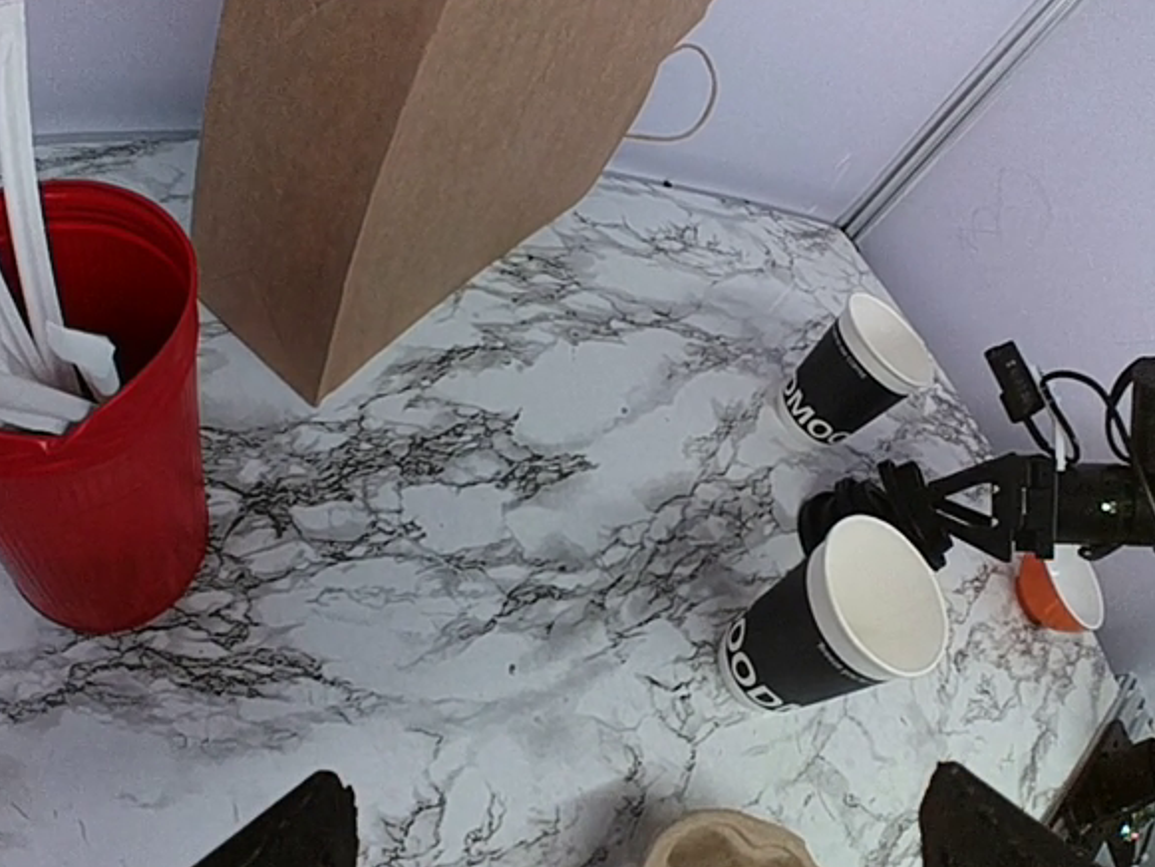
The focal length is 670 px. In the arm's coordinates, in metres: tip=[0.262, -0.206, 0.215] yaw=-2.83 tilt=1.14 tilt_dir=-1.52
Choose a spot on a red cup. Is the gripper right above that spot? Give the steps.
Red cup: pixel (94, 512)
Where the gripper would land: (397, 853)
Offset right in the image ≈ -0.129 m
Offset up in the image ≈ 0.071 m
Image right, in the arm's axes = (cos(yaw), sin(yaw)) = (cos(-2.83), sin(-2.83)) = (-0.952, -0.307)
Image up, in the arm's axes = (-sin(yaw), cos(yaw)) = (0.307, -0.952)
Move = offset right × image right + offset up × image up = -0.129 × (-0.952, -0.307) + 0.071 × (0.307, -0.952) = (0.145, -0.028) m
Goal = tip + move = (0.262, -0.206) + (0.145, -0.028) = (0.407, -0.234) m
Length of the move = √(0.145² + (-0.028)²) = 0.148 m
Lined up (within 0.02 m)? 0.148 ≥ 0.02, so no
